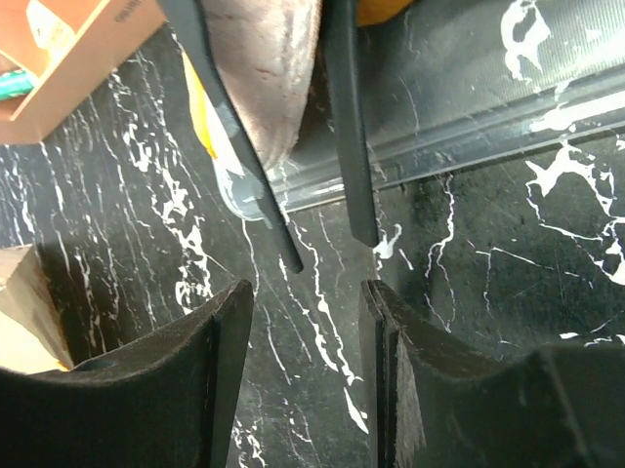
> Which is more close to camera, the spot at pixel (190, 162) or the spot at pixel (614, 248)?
spot at pixel (614, 248)
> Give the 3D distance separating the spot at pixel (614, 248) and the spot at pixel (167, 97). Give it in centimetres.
28.1
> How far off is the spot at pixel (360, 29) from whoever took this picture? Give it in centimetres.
19.3
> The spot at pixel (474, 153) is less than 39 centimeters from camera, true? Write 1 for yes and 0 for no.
1
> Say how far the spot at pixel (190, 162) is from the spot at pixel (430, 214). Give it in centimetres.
18.1
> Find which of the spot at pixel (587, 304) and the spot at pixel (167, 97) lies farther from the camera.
spot at pixel (167, 97)
